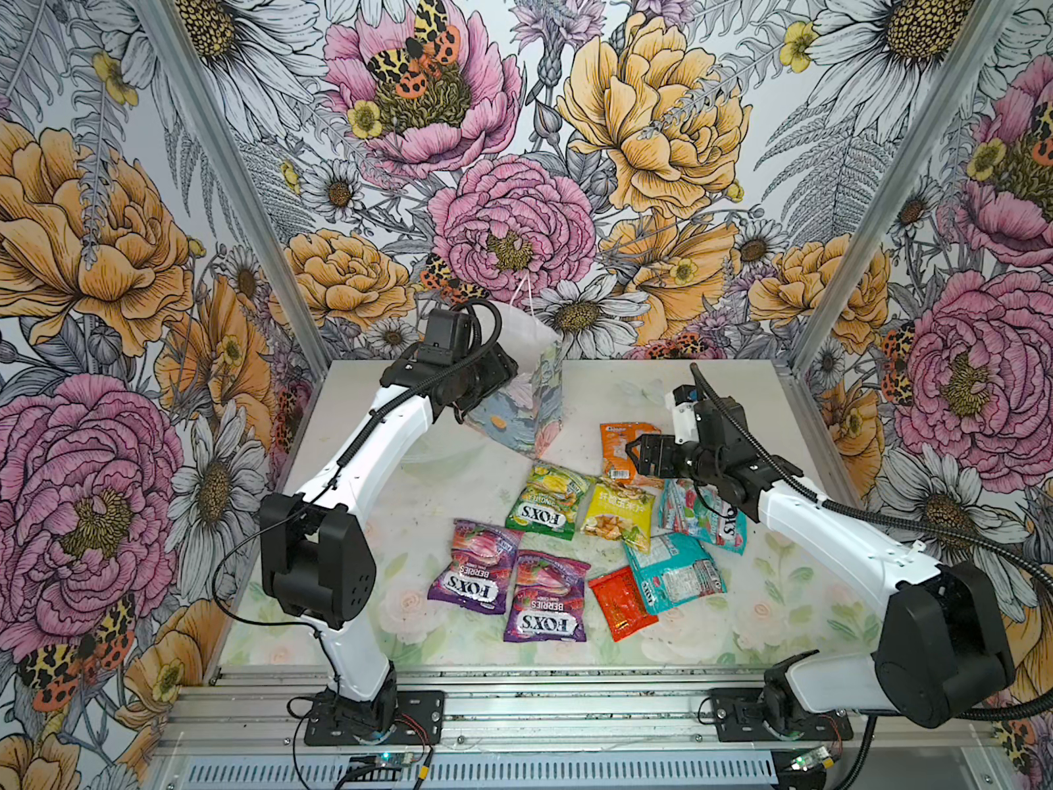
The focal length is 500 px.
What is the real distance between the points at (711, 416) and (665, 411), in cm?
13.8
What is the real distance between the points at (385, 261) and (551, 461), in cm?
55.1
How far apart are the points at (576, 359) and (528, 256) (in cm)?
31.8
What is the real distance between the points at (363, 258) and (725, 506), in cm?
88.8
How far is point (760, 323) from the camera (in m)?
1.20
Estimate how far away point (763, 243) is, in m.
1.04
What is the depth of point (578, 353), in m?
1.27
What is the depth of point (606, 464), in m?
1.03
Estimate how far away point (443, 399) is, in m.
0.63
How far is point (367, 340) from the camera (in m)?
1.23
